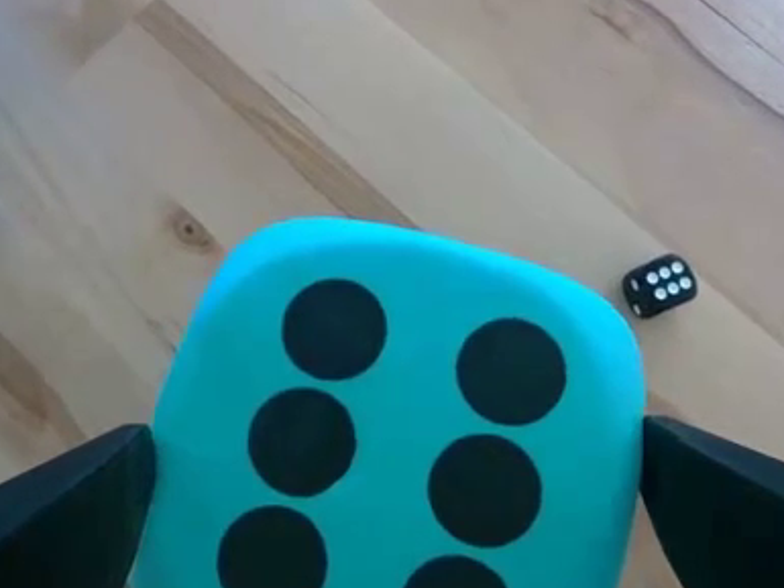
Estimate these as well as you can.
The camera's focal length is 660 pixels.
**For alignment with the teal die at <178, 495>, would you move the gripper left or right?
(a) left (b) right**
(a) left

